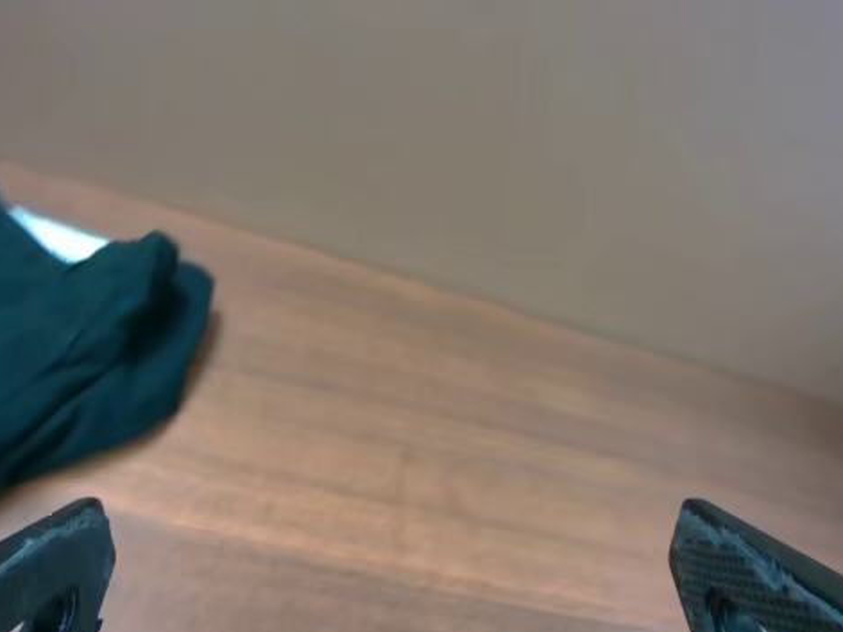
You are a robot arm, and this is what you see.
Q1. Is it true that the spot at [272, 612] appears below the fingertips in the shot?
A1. yes

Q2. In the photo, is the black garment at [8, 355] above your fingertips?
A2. yes

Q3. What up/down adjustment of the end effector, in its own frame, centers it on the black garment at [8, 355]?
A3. down 70 millimetres

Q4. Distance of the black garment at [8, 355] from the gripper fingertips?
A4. about 277 millimetres

